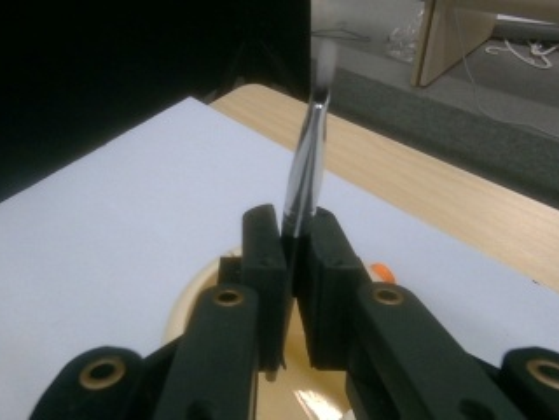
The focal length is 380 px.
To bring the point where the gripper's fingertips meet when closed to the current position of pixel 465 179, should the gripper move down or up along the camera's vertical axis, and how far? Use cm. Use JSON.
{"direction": "up", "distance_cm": 3.7}

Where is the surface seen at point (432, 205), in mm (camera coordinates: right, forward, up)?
(133, 345, 4)

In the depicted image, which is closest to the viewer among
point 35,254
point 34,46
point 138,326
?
point 138,326

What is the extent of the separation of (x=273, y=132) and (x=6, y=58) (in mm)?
725

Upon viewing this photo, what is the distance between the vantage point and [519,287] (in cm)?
26.3

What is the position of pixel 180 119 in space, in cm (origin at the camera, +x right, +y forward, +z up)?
(-11.6, 43.4, 10.5)

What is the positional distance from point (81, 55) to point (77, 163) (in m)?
0.674

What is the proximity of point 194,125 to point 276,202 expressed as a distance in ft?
0.522

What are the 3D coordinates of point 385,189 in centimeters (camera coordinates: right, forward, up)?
(9.7, 36.2, 1.9)

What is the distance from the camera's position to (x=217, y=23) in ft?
4.040

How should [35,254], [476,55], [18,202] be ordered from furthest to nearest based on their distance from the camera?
[476,55] > [18,202] > [35,254]

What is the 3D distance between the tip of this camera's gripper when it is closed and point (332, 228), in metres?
0.022

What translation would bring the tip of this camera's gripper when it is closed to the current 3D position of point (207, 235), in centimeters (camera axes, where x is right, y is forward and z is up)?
(-6.0, 20.0, -1.3)

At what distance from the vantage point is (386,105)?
5.496 ft

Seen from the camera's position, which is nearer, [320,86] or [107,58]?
[320,86]

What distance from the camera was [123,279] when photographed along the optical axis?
0.286 meters

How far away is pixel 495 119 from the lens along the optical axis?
1.529 m

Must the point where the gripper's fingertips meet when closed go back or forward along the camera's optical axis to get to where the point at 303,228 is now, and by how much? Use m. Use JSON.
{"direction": "back", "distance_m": 0.022}

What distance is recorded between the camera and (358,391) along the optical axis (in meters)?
0.073

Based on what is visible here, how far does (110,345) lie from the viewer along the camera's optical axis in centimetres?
25.6

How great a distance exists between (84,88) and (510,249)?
997mm

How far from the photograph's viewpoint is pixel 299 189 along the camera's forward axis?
8.7cm

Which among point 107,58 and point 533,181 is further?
point 533,181

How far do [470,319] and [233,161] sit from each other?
0.790 ft

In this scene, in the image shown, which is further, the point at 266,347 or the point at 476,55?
the point at 476,55

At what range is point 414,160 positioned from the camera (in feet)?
1.282

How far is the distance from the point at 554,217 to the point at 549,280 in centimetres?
6.9
